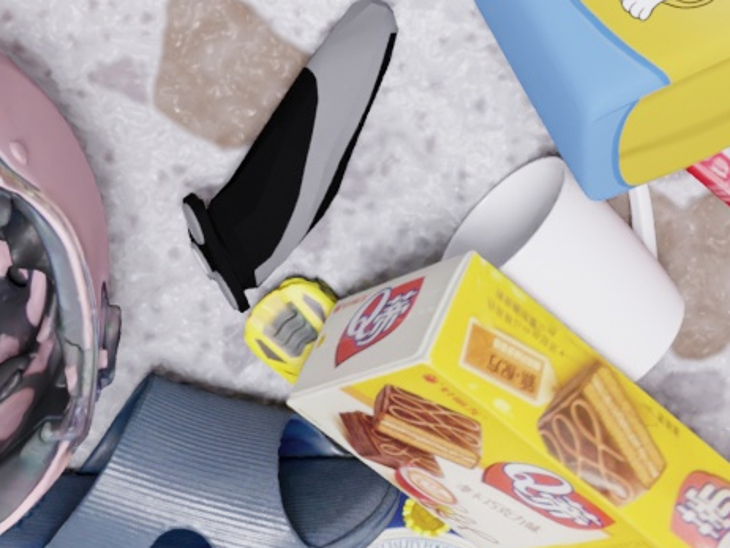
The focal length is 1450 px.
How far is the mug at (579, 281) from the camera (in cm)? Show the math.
Opposite edges: (486, 192), (683, 321)
Actual size ~ 11.0 cm
Size in the image = sqrt((683 - 486)**2 + (321 - 192)**2) = 235 px
Distance from the camera = focal length * actual size / size in the image = 1450 * 11.0 / 235 = 67.9 cm
